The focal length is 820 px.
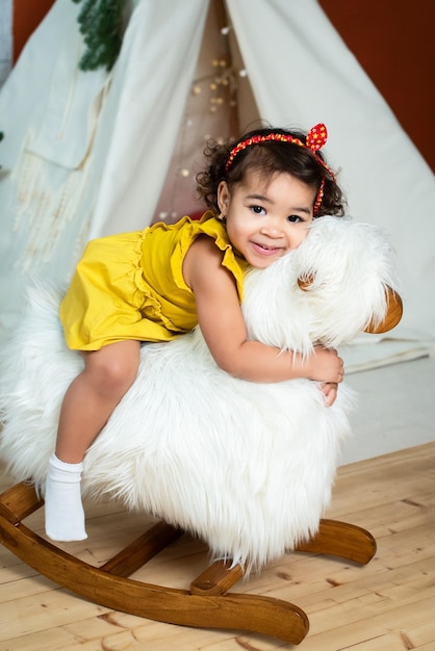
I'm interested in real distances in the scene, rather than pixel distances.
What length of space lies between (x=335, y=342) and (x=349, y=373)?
3.96ft

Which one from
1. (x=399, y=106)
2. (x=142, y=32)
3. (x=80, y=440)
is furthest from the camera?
(x=399, y=106)

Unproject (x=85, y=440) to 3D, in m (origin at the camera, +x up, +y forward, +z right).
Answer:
(-0.20, 1.42, -0.23)

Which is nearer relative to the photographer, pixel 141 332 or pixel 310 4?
pixel 141 332

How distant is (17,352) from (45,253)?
1264 mm

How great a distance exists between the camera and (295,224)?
55.4 inches

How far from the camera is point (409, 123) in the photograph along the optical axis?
136 inches

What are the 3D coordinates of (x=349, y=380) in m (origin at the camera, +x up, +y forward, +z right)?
(-0.17, 2.51, 0.40)

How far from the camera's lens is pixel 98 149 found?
8.49 feet

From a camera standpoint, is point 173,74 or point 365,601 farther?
point 173,74

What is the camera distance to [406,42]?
3357 mm

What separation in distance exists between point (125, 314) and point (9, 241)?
1.51 m

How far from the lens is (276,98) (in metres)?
2.62

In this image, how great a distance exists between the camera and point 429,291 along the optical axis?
284cm

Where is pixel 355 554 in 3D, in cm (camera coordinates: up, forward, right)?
(-44, 157, 26)

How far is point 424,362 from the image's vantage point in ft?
8.77

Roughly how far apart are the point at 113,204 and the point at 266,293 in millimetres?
1260

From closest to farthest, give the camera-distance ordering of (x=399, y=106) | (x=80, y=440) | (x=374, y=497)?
(x=80, y=440) → (x=374, y=497) → (x=399, y=106)

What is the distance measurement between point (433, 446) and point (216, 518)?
0.93 meters

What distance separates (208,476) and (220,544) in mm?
134

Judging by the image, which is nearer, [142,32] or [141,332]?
[141,332]

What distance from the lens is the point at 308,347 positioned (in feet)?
4.46

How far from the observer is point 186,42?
2486mm
